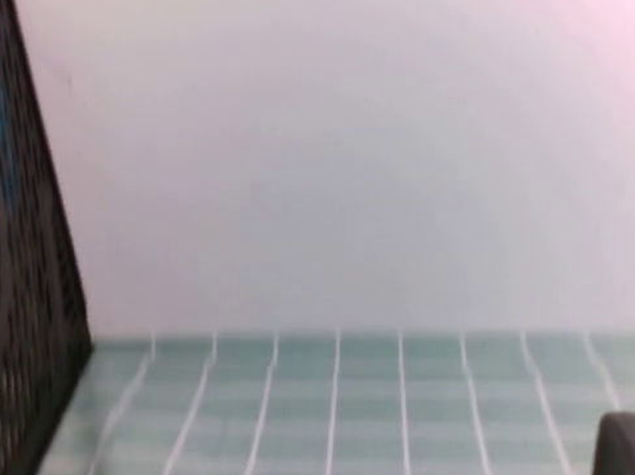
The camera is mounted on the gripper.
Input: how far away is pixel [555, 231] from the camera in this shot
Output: 23.3 inches
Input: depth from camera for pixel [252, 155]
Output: 22.1 inches
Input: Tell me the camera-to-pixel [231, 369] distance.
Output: 22.9 inches
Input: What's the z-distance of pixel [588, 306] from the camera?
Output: 24.4 inches
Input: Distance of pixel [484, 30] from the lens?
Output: 20.6 inches
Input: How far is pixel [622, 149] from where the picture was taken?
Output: 22.2 inches
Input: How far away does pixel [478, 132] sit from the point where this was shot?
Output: 21.9 inches
